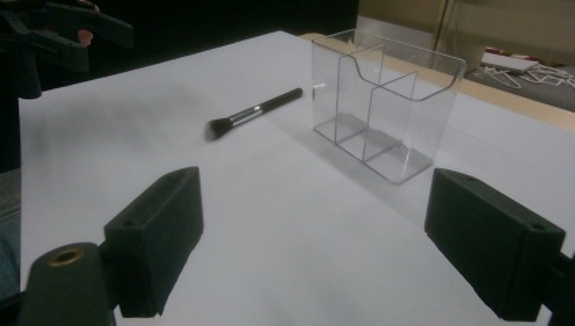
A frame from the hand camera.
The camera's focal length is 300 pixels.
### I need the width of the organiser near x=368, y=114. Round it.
13cm

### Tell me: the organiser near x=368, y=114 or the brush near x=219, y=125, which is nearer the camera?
The organiser

